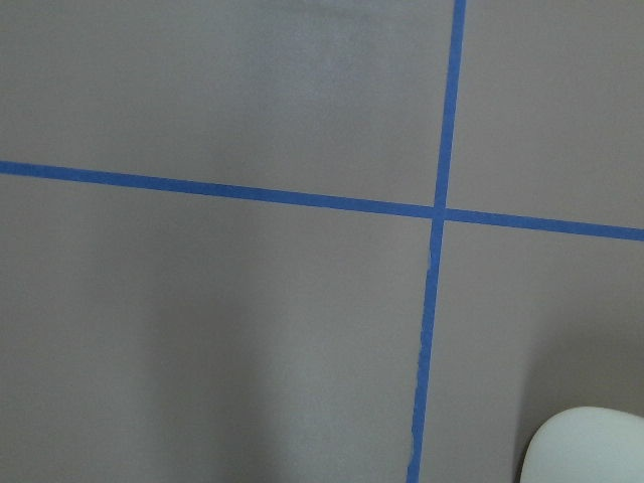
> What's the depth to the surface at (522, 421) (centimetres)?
38.4 cm
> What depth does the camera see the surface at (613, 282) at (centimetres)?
38.9 cm
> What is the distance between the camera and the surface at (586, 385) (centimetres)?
38.7 cm
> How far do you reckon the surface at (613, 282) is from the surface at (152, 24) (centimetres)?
43.5 cm
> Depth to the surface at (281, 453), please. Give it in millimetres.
375 mm
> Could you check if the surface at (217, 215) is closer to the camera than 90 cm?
yes
